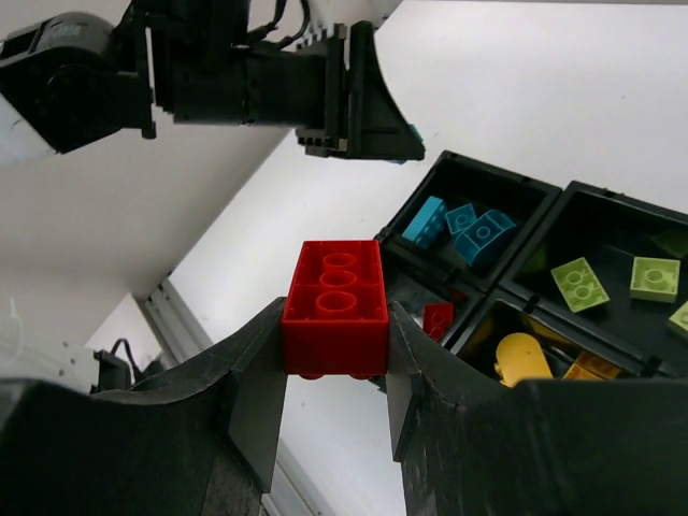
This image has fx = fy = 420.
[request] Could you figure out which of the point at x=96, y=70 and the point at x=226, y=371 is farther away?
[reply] The point at x=96, y=70.
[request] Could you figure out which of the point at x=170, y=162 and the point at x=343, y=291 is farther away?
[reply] The point at x=170, y=162.
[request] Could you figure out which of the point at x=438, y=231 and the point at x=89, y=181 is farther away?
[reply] The point at x=89, y=181.
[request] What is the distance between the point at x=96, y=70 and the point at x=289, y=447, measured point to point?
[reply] 41.0 centimetres.
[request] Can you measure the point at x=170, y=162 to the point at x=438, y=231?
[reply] 50.6 centimetres.
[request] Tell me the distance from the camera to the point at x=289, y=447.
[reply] 47.7 centimetres.
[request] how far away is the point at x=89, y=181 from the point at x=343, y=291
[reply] 69.6 centimetres.
